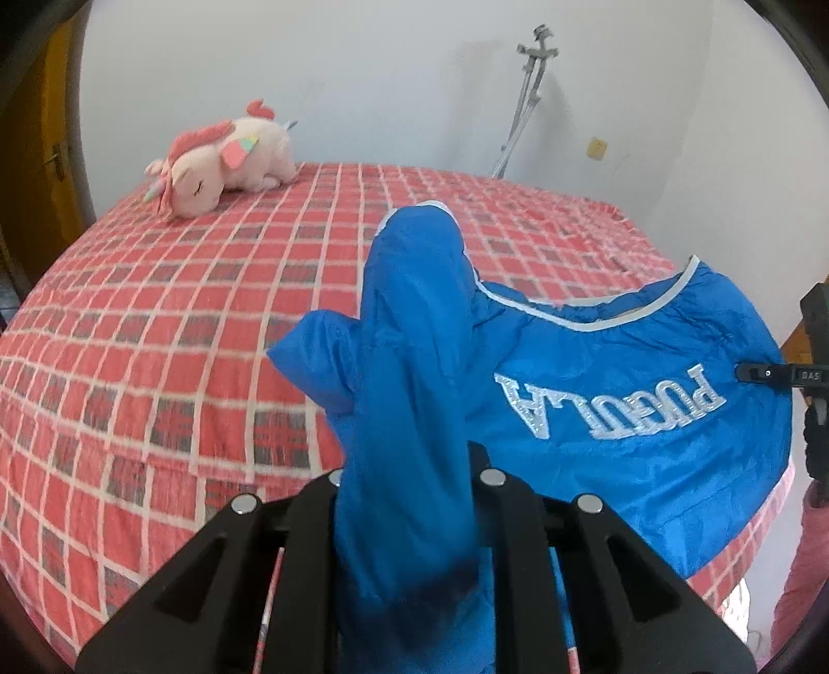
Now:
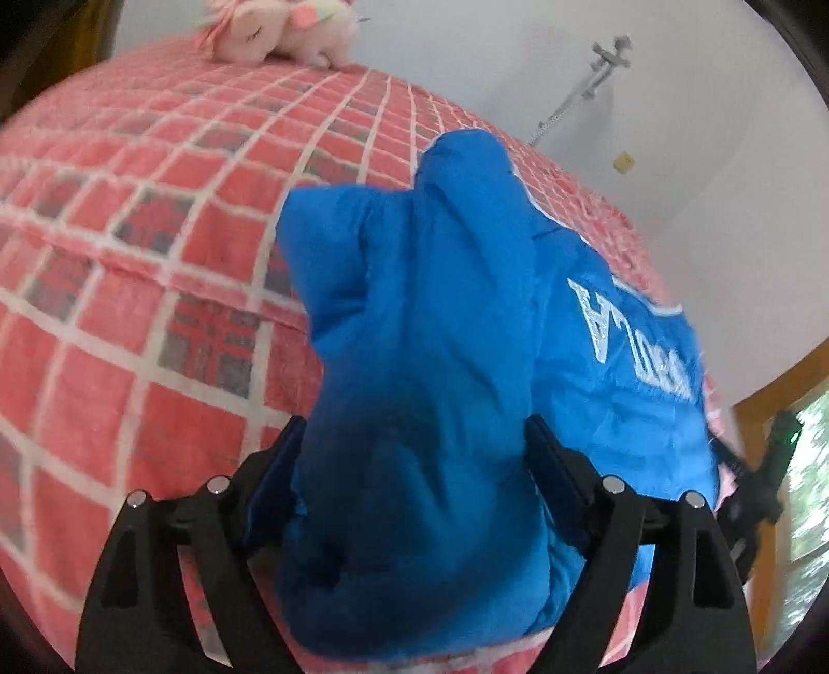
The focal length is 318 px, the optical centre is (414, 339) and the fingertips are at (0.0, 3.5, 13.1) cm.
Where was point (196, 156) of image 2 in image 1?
[185, 356]
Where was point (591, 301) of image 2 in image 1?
[520, 391]
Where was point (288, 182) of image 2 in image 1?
[255, 363]
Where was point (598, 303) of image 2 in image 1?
[528, 392]
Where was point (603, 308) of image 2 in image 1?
[535, 395]
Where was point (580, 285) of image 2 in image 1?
[508, 377]
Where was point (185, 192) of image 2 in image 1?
[186, 396]
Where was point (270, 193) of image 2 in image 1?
[244, 379]
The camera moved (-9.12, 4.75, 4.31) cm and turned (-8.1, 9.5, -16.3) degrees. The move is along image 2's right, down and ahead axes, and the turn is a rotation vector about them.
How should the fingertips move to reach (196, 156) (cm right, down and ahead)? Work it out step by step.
In image 1: (185, 356)
Lens distortion: noticeable, but triangulation still works here
Corrected for the turn = (185, 356) rotated by (8.1, -9.5, 16.3) degrees = (101, 226)
Shift in x = 101 - 196 = -95 px
Pixels from centre = 101 - 414 = -313 px
Depth = (focal length * move right - pixels from centre * move ahead) / shift = (318 * (-9.12) - (-313) * 4.31) / (-95) = (-2900.16 - (-1349.03)) / (-95) = -1551.13 / (-95) = 16.3 cm
Right of the camera ~ -16.0 cm
Down from the camera ~ -13.5 cm
From the fingertips = (right, down, depth) - fingertips = (-16.0, -13.5, 16.3) - (0.0, 3.5, 13.1) = (-16.0, -17.0, 3.2) cm
Between the fingers? no
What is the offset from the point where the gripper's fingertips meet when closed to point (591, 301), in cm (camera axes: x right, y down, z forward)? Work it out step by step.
In image 1: (520, 391)
Lens distortion: too large to triangulate
Depth by eye ~ 17.5 cm
Right of the camera ~ 11.1 cm
Down from the camera ~ -2.4 cm
From the fingertips = (right, down, depth) - fingertips = (11.1, -2.4, 17.5) - (0.0, 3.5, 13.1) = (11.1, -5.9, 4.4) cm
Between the fingers? no
